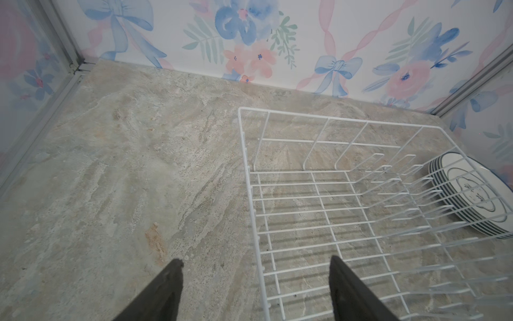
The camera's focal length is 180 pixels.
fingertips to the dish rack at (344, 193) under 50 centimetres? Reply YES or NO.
YES
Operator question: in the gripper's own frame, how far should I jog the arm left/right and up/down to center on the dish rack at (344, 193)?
right: 19.7 centimetres, down: 13.1 centimetres
